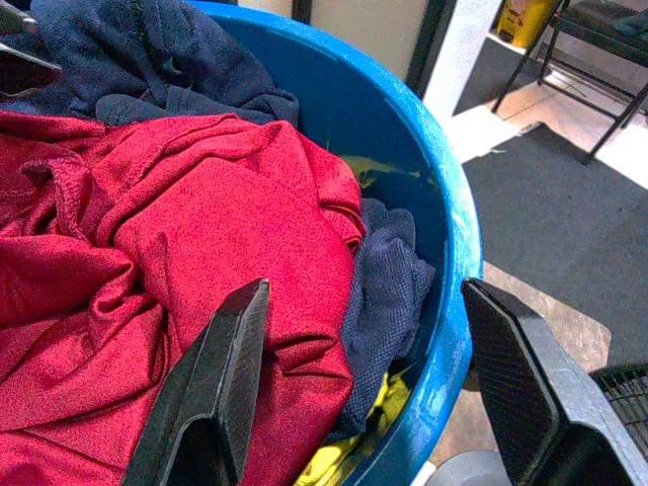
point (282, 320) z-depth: 0.125m
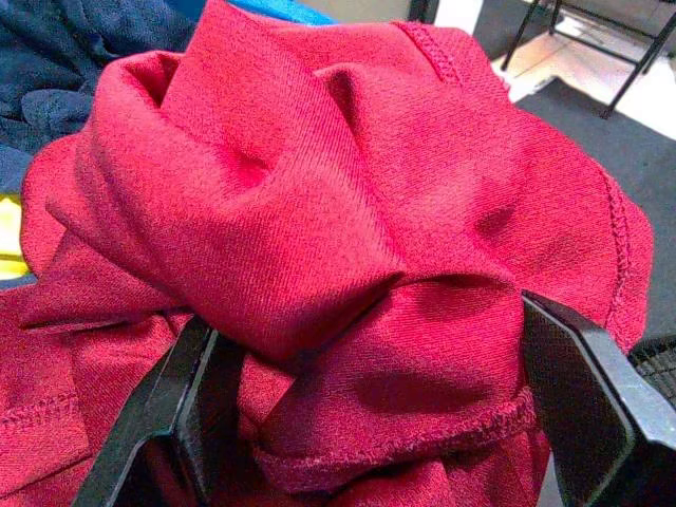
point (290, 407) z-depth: 0.086m
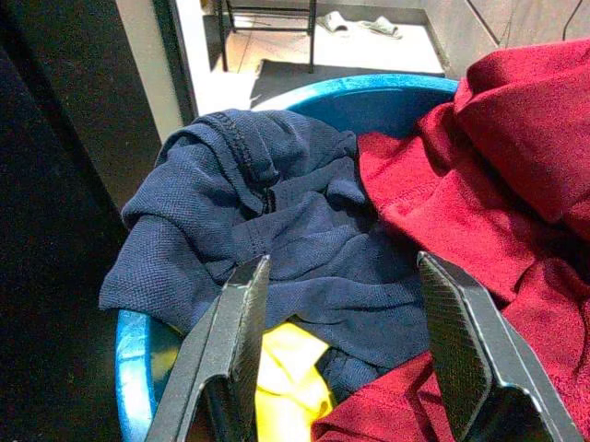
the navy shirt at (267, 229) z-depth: 0.217m
